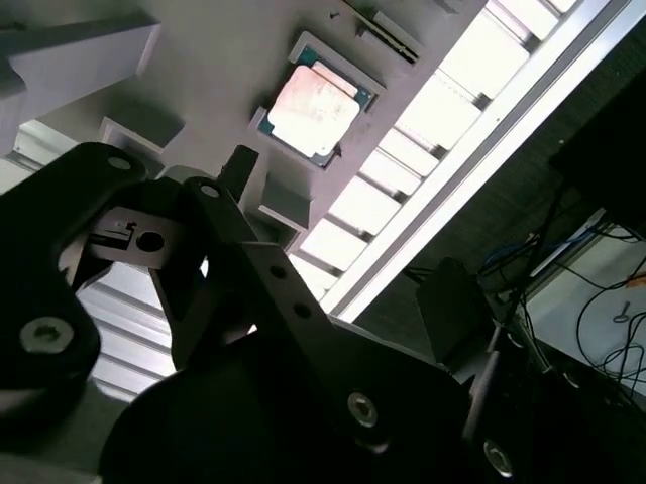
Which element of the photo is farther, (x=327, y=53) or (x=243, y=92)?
(x=243, y=92)

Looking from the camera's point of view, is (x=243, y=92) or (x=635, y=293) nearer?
(x=243, y=92)

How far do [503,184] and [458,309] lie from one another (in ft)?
3.867

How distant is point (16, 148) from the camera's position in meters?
0.263

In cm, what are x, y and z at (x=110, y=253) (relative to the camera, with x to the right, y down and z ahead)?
(-5.0, 0.4, 9.5)

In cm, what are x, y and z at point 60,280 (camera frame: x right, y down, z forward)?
(-4.3, 0.7, 6.6)

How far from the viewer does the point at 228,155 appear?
259 mm

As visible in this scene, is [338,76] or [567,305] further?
[567,305]

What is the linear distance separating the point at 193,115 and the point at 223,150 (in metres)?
0.028

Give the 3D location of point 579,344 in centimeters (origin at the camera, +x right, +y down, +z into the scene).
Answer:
(89.3, 36.5, 136.9)

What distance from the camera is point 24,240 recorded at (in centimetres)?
6.9

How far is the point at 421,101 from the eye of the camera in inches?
9.70

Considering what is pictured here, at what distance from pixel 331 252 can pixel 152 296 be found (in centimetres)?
15.5

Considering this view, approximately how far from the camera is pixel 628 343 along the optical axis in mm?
1362

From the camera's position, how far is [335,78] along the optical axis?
22.1cm

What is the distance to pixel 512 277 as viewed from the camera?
1.282 metres

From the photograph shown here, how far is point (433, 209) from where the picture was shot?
28.8 centimetres

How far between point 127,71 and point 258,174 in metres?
0.095

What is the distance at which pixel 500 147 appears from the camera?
0.858 ft

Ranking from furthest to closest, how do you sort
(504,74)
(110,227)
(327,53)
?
(504,74) > (327,53) > (110,227)

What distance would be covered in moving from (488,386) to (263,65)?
207 mm

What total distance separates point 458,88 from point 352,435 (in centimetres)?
23.3

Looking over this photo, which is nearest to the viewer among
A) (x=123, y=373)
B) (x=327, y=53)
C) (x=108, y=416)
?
(x=108, y=416)
